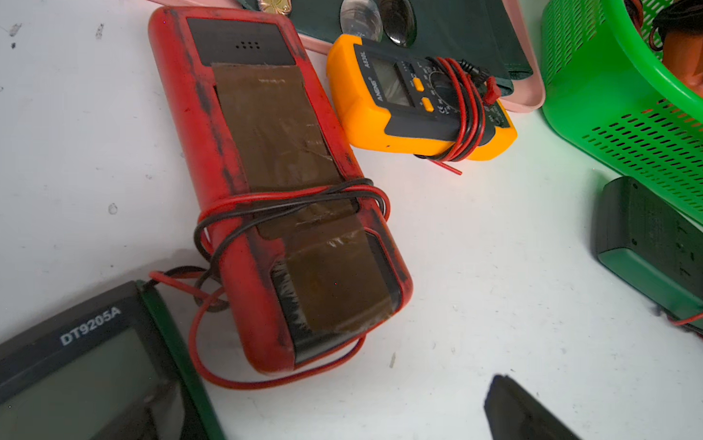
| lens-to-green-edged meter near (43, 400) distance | 11.0 cm. |
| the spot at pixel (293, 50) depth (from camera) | 19.0 cm. |
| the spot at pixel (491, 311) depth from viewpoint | 22.8 cm. |
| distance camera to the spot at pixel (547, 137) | 32.0 cm. |
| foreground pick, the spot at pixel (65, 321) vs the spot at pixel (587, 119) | The spot at pixel (65, 321). |
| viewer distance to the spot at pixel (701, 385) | 28.4 cm. |
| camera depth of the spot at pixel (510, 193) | 27.5 cm. |
